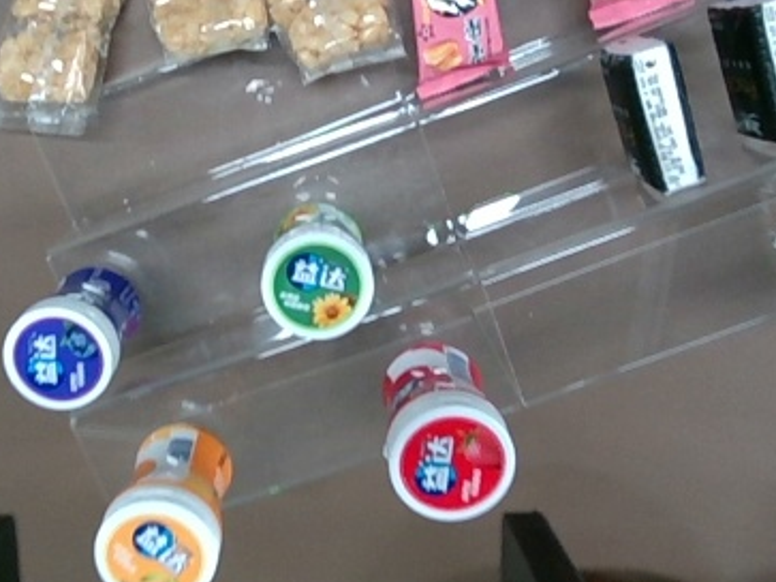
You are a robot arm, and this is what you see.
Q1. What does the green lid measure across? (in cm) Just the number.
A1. 5.5

